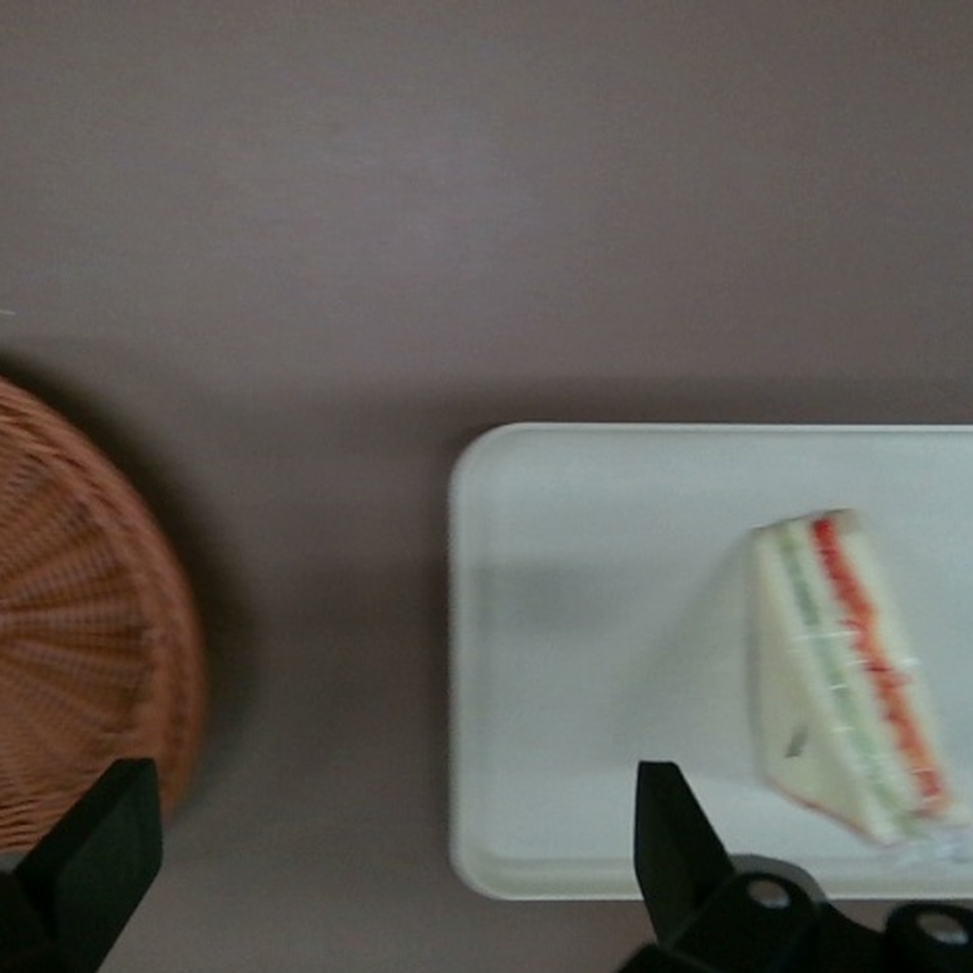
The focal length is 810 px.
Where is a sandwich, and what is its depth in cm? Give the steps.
Pixel: (844, 676)
Endpoints: (776, 523), (881, 844)
Size in the image = sqrt((881 - 776)^2 + (844 - 523)^2) = 338 px
True size ≈ 14.8 cm
Distance = focal length * true size / size in the image = 810 * 14.8 / 338 = 35.5 cm
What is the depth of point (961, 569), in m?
0.40
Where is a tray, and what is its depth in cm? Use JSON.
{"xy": [586, 628], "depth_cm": 41.2}
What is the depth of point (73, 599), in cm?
39.4
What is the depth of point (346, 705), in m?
0.42
